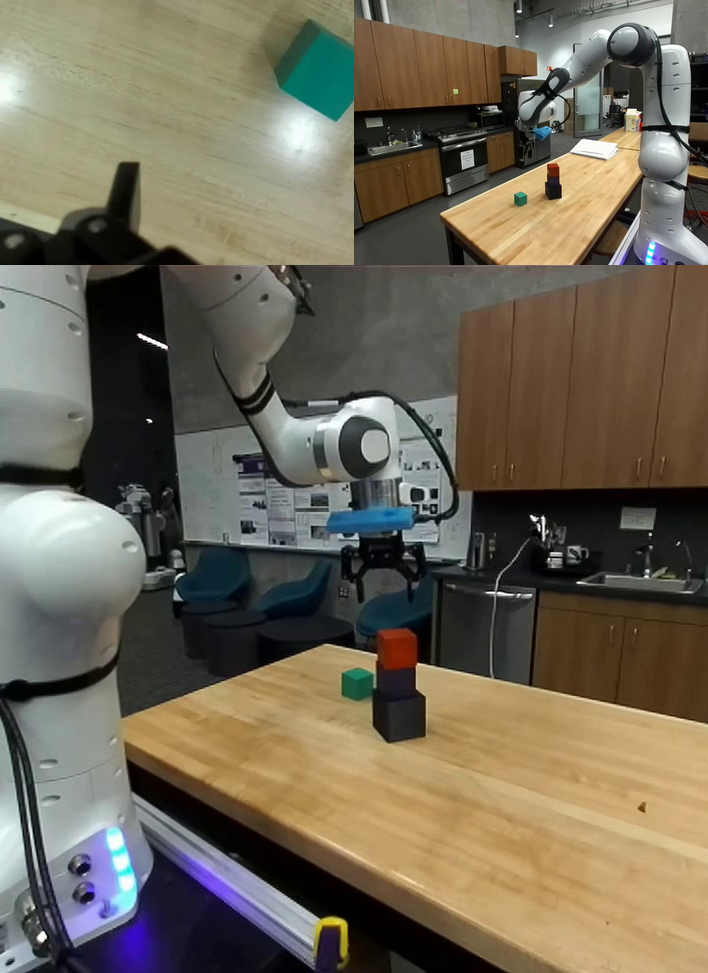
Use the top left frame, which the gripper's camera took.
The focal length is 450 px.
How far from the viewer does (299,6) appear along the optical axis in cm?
30.9

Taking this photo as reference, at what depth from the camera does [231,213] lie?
388 mm

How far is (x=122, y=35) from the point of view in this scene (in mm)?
326

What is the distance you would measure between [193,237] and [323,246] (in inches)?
4.50

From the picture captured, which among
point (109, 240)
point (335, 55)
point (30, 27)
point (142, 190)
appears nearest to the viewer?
point (109, 240)

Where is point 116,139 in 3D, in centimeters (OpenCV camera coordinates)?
(-4.9, 0.5, 36.3)

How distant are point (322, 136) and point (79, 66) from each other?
193 mm

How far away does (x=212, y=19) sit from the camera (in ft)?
1.040

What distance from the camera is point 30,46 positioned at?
334 millimetres

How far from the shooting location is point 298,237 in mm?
395

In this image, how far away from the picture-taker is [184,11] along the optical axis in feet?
1.036

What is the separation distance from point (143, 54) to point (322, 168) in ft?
0.553

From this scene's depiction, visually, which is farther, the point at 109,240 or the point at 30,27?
the point at 30,27

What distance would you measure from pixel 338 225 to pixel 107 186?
20.0 cm

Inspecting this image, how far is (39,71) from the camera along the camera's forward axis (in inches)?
13.47

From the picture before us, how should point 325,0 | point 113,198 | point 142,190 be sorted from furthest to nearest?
point 142,190
point 325,0
point 113,198

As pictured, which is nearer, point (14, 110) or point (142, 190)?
point (14, 110)

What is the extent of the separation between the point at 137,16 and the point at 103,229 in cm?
23.3

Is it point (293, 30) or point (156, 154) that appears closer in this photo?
point (293, 30)

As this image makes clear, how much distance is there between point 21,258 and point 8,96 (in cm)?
27.6

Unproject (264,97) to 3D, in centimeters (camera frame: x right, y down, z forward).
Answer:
(6.6, -2.7, 33.9)

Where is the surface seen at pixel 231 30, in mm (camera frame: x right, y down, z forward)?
(39, -72, 319)

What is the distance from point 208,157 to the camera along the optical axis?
1.199 ft
